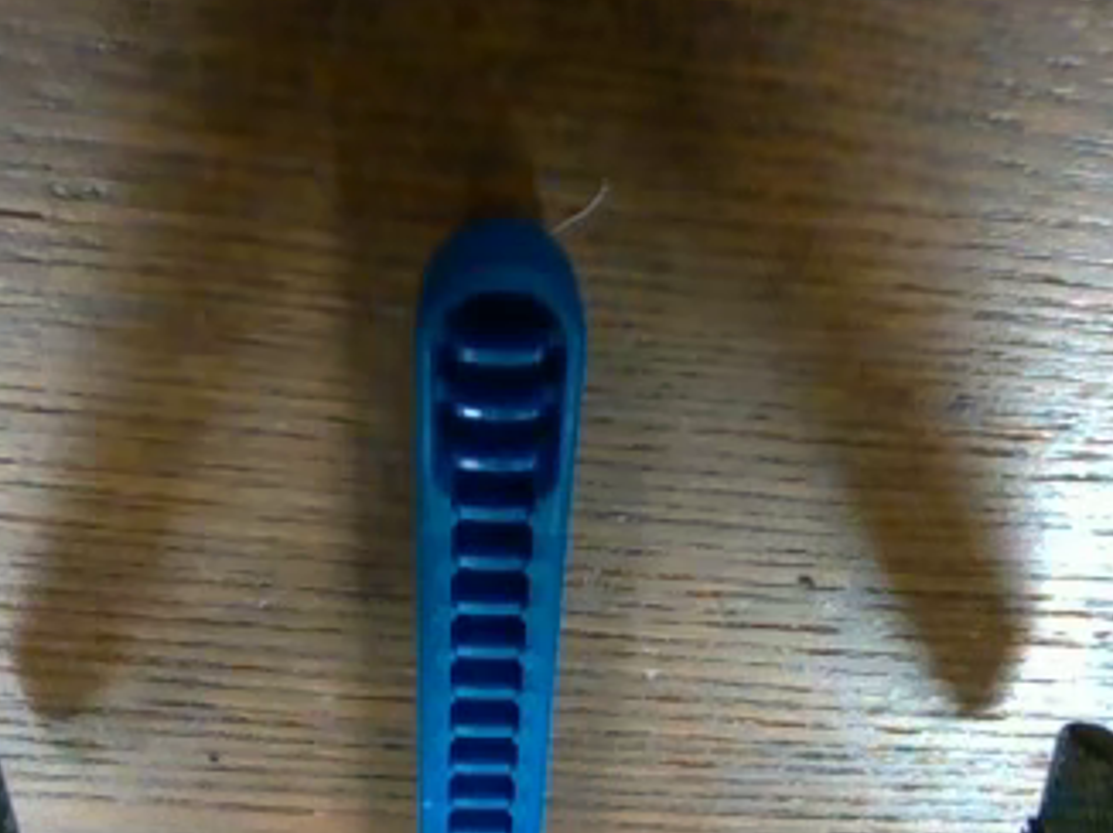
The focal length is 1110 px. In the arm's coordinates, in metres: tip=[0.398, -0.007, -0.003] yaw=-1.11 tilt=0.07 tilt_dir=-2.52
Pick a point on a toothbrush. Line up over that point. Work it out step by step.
Toothbrush: pixel (500, 298)
Where the gripper would land: (527, 790)
Offset right in the picture ~ -0.003 m
Offset up in the picture ~ 0.048 m
Picture right, in the arm's axes = (cos(yaw), sin(yaw)) = (cos(-1.11), sin(-1.11)) = (0.445, -0.896)
Picture up, in the arm's axes = (-sin(yaw), cos(yaw)) = (0.896, 0.445)
Move = offset right * picture right + offset up * picture up = -0.003 * (0.445, -0.896) + 0.048 * (0.896, 0.445) = (0.042, 0.024) m
Target = tip + move = (0.398, -0.007) + (0.042, 0.024) = (0.440, 0.017) m
Distance to move = sqrt(0.042**2 + 0.024**2) = 0.048 m
Lined up already (within 0.02 m)? 0.048 >= 0.02, so no
